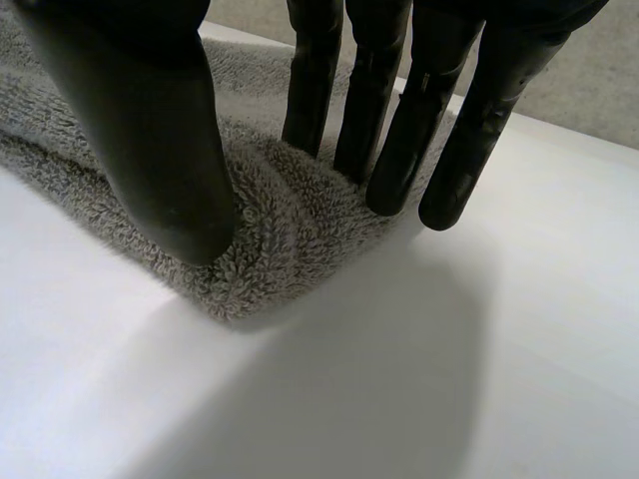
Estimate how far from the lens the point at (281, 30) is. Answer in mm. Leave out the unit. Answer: 742
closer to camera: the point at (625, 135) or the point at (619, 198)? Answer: point at (619, 198)
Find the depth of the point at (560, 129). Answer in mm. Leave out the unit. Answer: 542
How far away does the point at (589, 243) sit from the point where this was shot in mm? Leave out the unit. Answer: 219
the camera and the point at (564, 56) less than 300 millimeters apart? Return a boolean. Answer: False
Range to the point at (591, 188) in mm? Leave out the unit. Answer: 318
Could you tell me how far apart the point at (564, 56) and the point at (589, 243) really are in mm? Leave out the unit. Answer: 440
